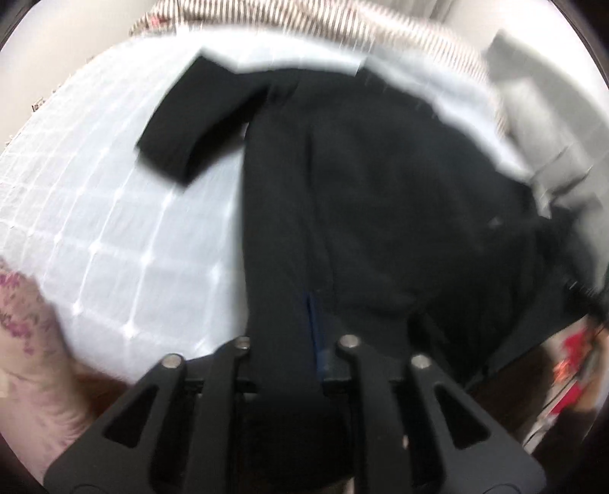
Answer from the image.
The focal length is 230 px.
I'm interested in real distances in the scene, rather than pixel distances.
How long would a straight line from the spot at <219, 287> to the spot at <152, 219> be?
The spot at <219, 287> and the spot at <152, 219> are 4.2 inches apart.
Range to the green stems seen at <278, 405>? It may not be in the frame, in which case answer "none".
none
Point to the black coat, then give the depth in inches. It may not be in the frame, in which case answer "none".
<380, 189>, 9.5 inches
Next, the distance between the spot at <169, 161> and the spot at <350, 170>.
The spot at <169, 161> and the spot at <350, 170> are 8.3 inches apart.
